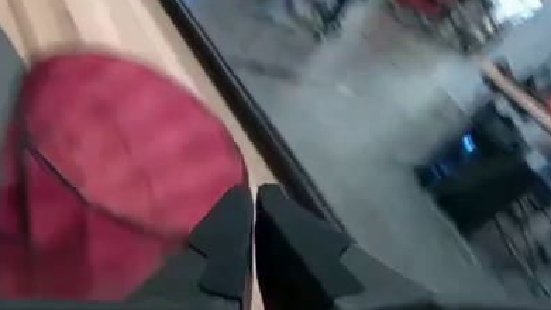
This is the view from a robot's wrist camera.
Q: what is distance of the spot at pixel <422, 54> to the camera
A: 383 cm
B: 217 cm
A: A: 383 cm
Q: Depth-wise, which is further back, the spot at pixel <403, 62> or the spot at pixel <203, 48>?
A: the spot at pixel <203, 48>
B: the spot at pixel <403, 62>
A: B: the spot at pixel <403, 62>
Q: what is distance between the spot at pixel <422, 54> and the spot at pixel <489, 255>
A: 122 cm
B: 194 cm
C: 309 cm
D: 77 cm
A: B: 194 cm
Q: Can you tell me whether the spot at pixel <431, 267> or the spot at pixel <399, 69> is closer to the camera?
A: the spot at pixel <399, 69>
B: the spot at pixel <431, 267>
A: B: the spot at pixel <431, 267>
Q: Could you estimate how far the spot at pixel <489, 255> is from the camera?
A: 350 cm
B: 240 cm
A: B: 240 cm
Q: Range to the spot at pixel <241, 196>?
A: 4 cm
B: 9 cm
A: B: 9 cm
